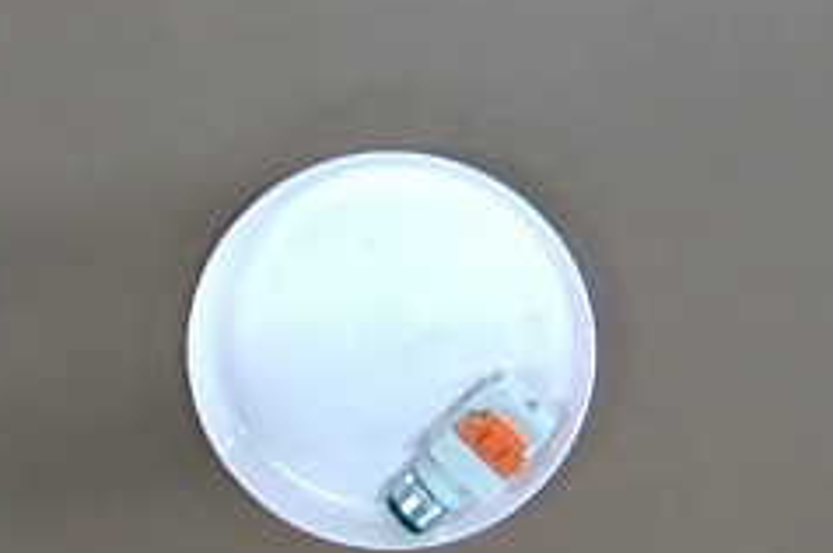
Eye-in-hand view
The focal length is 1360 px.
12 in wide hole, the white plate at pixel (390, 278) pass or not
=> yes
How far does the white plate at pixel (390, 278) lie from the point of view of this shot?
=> 24.4 in
